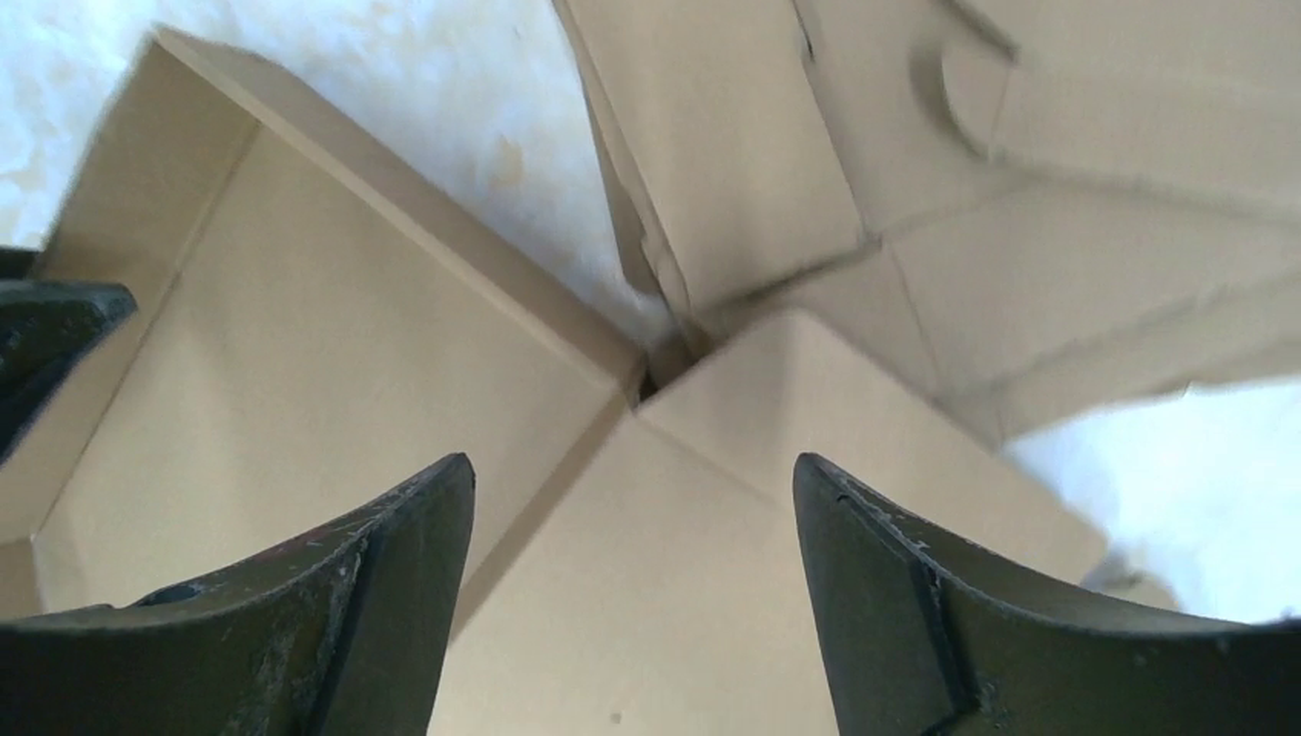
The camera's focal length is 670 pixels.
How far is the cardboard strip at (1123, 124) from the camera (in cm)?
19.1
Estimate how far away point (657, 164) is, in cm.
21.7
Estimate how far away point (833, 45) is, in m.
0.206
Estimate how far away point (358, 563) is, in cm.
8.7
